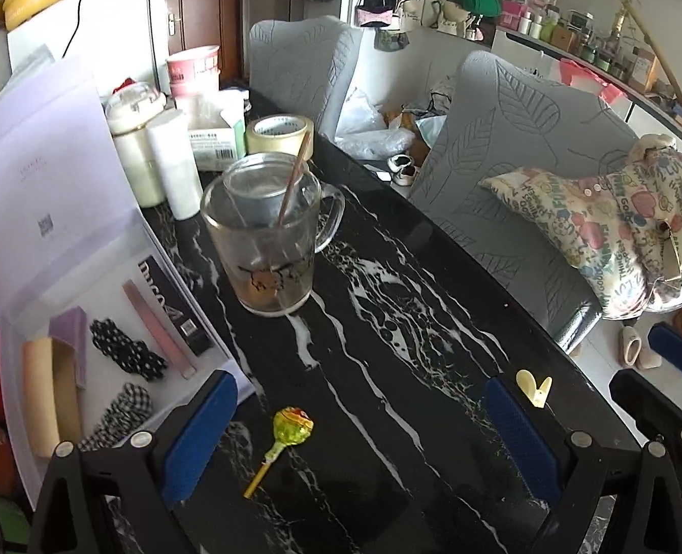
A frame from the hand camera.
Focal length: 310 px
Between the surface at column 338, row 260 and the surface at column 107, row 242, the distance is 25.8 cm.
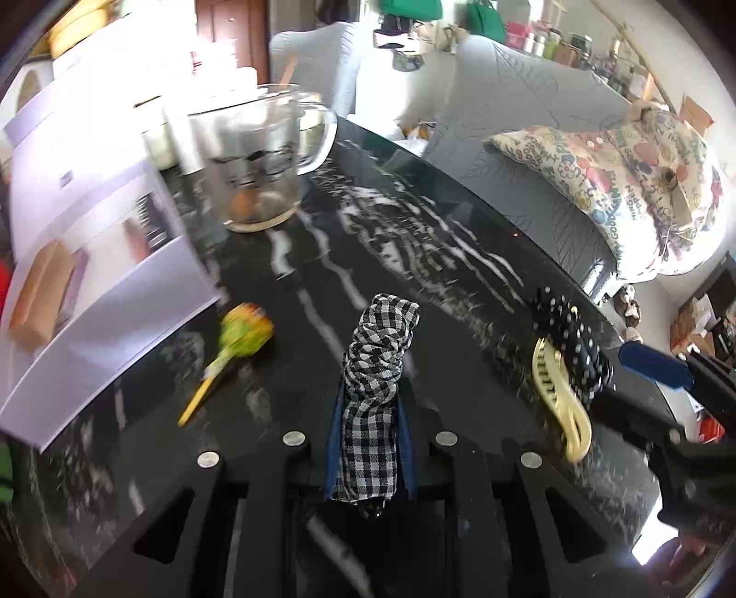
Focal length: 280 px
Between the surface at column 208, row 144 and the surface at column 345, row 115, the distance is 46.9 cm.
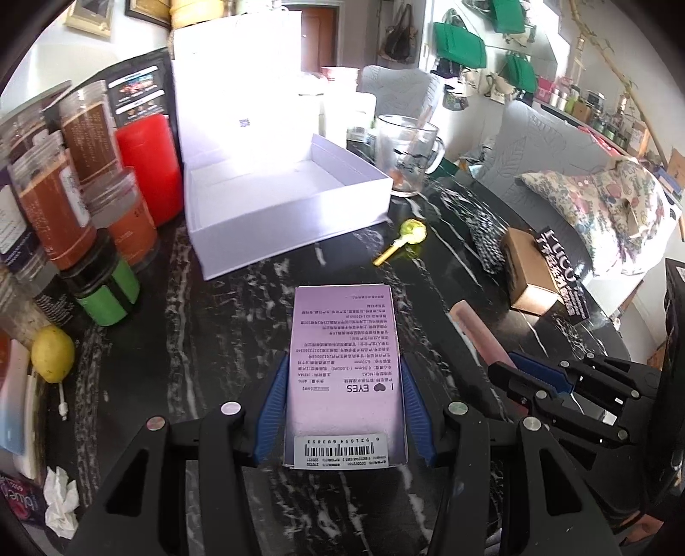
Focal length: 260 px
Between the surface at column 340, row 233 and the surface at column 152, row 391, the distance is 25.1 cm.
